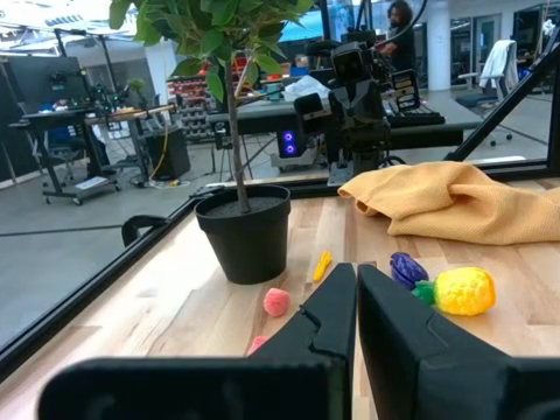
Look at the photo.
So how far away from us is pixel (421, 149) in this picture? 1093mm.
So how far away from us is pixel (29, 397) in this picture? 391mm.
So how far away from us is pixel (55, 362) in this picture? 434mm.
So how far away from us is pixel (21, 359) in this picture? 443mm.
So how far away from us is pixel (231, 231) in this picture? 479mm.
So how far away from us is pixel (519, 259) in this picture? 468mm.
